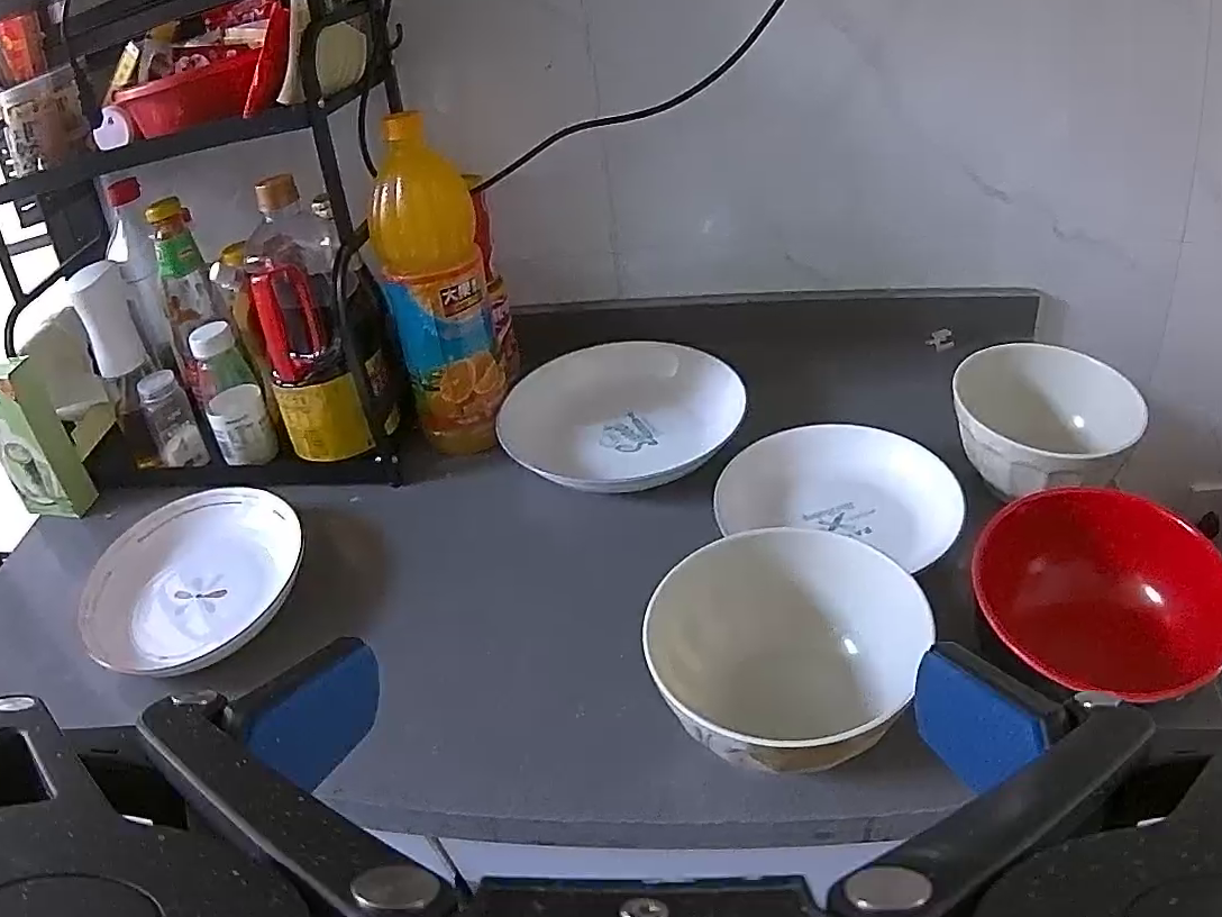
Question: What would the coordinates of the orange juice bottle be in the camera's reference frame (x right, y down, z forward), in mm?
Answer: (-172, -173, 615)

